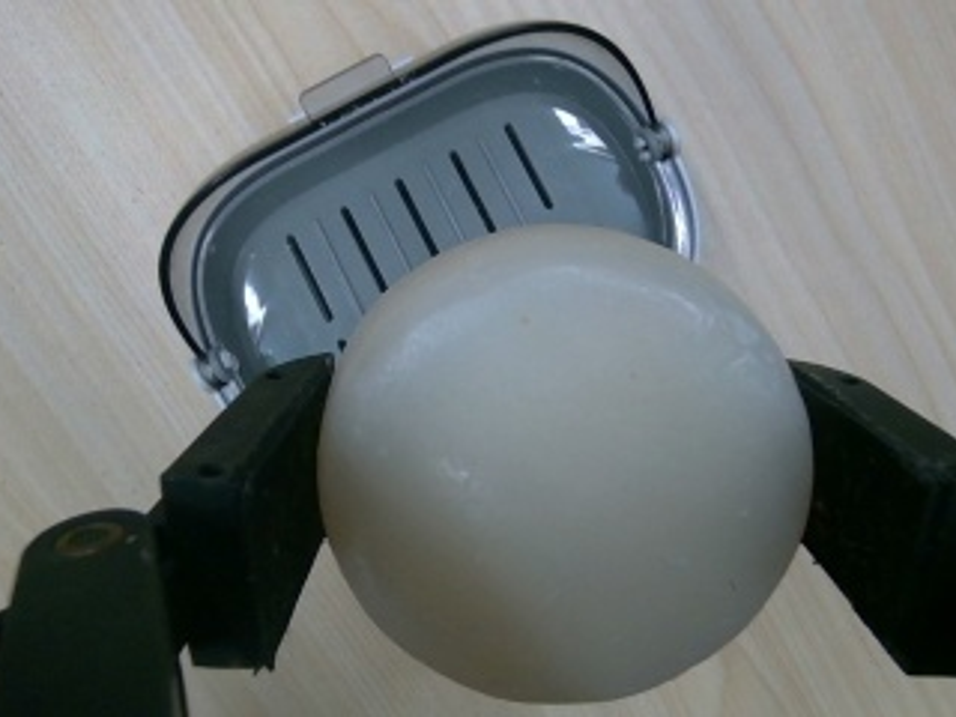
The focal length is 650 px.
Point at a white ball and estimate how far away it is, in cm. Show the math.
Pixel: (569, 446)
Opposite edges: (321, 464), (811, 464)
Apparent size = 811 − 321 = 490 px
Physical size ≈ 6.4 cm
Distance from the camera = focal length × physical size ÷ apparent size = 650 × 6.4 ÷ 490 = 8.5 cm
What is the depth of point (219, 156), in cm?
19.7
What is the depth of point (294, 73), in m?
0.195
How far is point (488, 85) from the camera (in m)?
0.179
